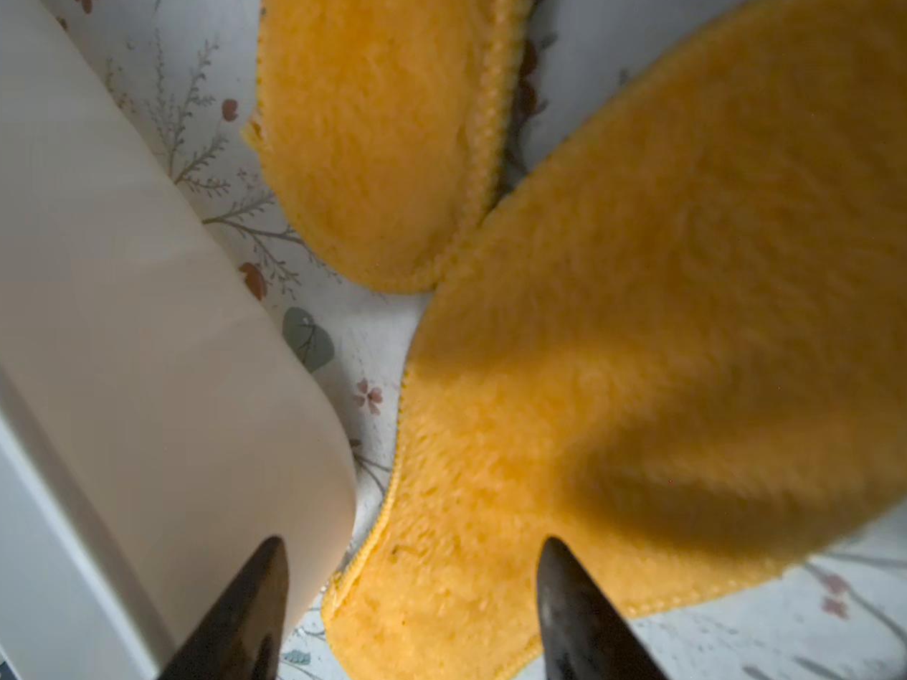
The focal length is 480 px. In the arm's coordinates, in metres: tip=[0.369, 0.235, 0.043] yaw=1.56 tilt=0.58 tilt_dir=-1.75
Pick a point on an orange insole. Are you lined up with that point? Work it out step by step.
Orange insole: pixel (755, 242)
Where the gripper would land: (476, 487)
Offset right in the picture ≈ 0.041 m
Offset up in the picture ≈ 0.062 m
Picture right, in the arm's axes = (cos(yaw), sin(yaw)) = (cos(1.56), sin(1.56)) = (0.011, 1.000)
Picture up, in the arm's axes = (-sin(yaw), cos(yaw)) = (-1.000, 0.011)
Move = offset right × picture right + offset up × picture up = 0.041 × (0.011, 1.000) + 0.062 × (-1.000, 0.011) = (-0.062, 0.042) m
New position = tip + move = (0.369, 0.235) + (-0.062, 0.042) = (0.307, 0.277) m
Length of the move = √((-0.062)² + 0.042²) = 0.075 m
Lined up (within 0.02 m)? 0.075 ≥ 0.02, so no
